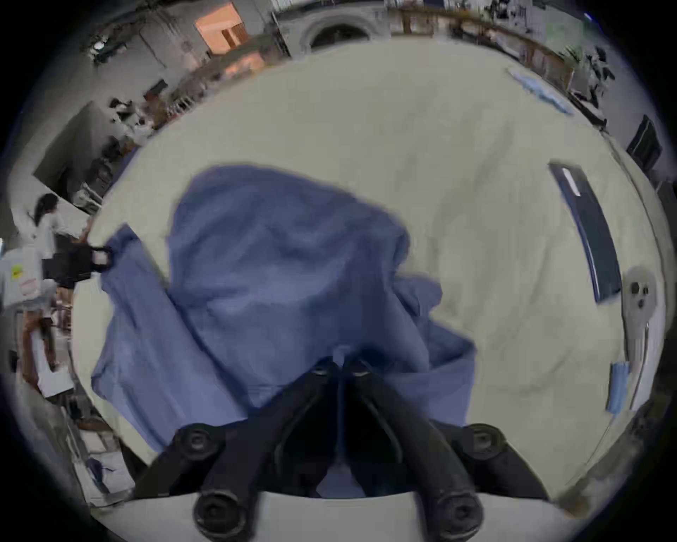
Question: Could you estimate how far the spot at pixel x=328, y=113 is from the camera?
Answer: 18.1 cm.

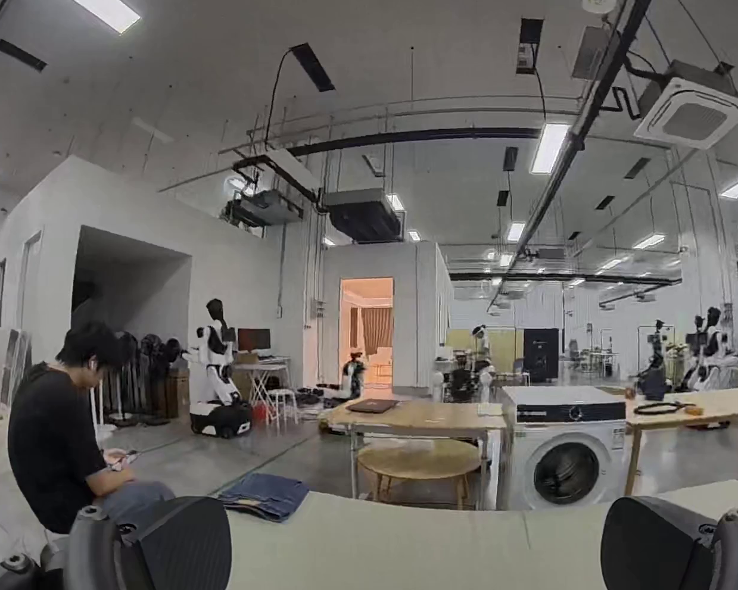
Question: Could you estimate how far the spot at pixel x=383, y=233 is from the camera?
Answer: 653.1 cm.

